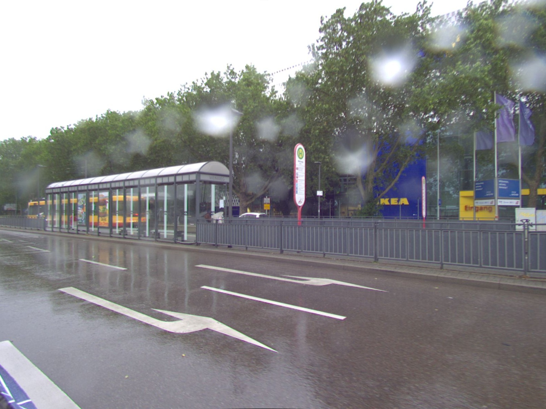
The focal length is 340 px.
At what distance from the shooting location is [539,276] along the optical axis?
6.17m

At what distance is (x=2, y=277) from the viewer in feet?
25.0

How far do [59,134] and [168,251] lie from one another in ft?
188

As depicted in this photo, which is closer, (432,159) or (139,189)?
(139,189)

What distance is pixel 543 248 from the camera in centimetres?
616

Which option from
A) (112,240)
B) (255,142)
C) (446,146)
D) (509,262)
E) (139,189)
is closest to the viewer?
(509,262)

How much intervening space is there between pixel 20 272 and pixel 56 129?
201 feet

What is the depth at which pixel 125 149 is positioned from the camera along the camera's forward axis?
49.9 meters

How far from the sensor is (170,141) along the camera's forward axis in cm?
3959

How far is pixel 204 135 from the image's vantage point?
1509 inches

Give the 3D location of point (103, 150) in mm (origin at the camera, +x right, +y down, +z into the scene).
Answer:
(-25917, -8021, 51583)

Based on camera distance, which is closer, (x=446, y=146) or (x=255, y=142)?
(x=446, y=146)

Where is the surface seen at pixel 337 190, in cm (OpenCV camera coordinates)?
(1023, -223, 5460)

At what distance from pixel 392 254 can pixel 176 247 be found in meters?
7.64

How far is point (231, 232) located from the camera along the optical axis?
36.6ft

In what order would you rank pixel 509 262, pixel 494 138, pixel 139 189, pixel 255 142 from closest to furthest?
1. pixel 509 262
2. pixel 139 189
3. pixel 494 138
4. pixel 255 142

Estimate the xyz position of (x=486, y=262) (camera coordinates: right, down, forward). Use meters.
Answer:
(4.12, 1.10, 6.67)

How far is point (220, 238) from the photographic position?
1149 cm

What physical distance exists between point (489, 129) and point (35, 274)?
3335cm

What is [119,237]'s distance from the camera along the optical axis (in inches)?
634

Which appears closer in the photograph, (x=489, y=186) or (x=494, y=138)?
(x=489, y=186)

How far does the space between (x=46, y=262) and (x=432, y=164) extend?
3487cm

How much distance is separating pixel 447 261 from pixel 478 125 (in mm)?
22158
